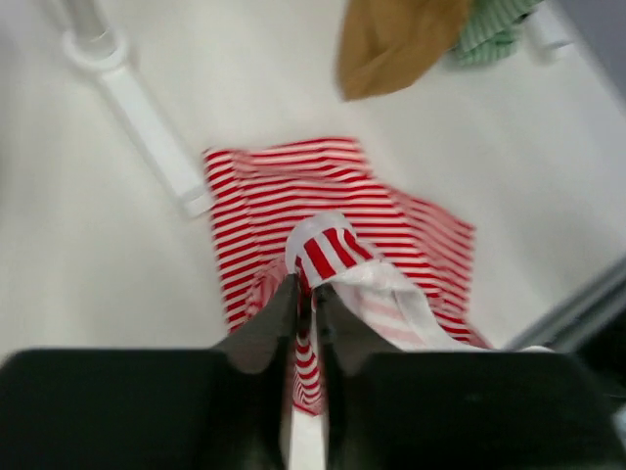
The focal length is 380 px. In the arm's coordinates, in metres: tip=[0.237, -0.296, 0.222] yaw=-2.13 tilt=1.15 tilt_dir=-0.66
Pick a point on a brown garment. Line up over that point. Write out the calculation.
Brown garment: pixel (394, 39)
Spot straight below the gripper: (309, 288)
Offset right in the image: about 0.130 m
Offset up in the image: about 0.309 m
Image right, in the arm's axes = (cos(yaw), sin(yaw)) = (cos(-2.13), sin(-2.13)) = (-0.531, -0.848)
Image up, in the arm's axes = (-sin(yaw), cos(yaw)) = (0.848, -0.531)
Move = offset right * image right + offset up * image up = 0.130 * (-0.531, -0.848) + 0.309 * (0.848, -0.531) = (0.193, -0.274) m
New position = tip + move = (0.237, -0.296) + (0.193, -0.274) = (0.430, -0.570) m
Distance to move = sqrt(0.193^2 + (-0.274)^2) = 0.335 m
Lined up to begin with (within 0.02 m)? 0.335 >= 0.02, so no
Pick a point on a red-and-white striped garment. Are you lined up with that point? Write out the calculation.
Red-and-white striped garment: pixel (266, 190)
Spot straight below the gripper: (309, 288)
Offset right in the image: about -0.003 m
Offset up in the image: about 0.115 m
Image right, in the arm's axes = (cos(yaw), sin(yaw)) = (cos(-2.13), sin(-2.13)) = (-0.531, -0.848)
Image up, in the arm's axes = (-sin(yaw), cos(yaw)) = (0.848, -0.531)
Move = offset right * image right + offset up * image up = -0.003 * (-0.531, -0.848) + 0.115 * (0.848, -0.531) = (0.099, -0.059) m
New position = tip + move = (0.237, -0.296) + (0.099, -0.059) = (0.336, -0.355) m
Distance to move = sqrt(0.099^2 + (-0.059)^2) = 0.115 m
Lined up (within 0.02 m)? 0.115 >= 0.02, so no
